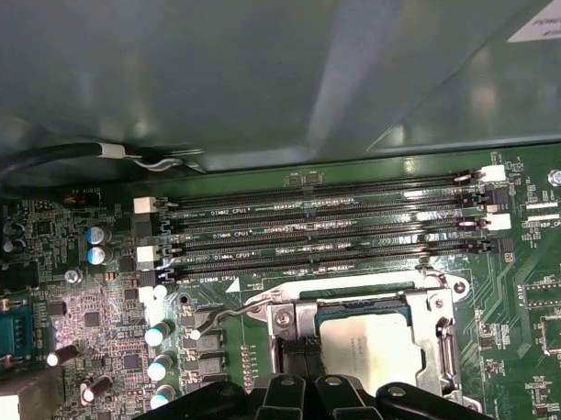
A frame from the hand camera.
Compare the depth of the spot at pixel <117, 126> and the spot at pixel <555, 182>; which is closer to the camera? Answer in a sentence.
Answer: The spot at pixel <117, 126> is in front.
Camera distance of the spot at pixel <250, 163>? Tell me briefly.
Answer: About 6.6 inches.
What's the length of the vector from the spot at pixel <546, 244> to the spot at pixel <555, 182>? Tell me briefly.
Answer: 1.1 inches or so.
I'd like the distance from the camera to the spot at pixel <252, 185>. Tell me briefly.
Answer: 6.6 inches or so.
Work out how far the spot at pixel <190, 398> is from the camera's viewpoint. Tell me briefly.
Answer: 3.9 inches, roughly.
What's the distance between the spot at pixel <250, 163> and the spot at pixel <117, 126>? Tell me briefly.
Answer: Straight line: 2.7 inches.
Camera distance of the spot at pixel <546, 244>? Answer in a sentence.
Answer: I'd estimate 6.6 inches.
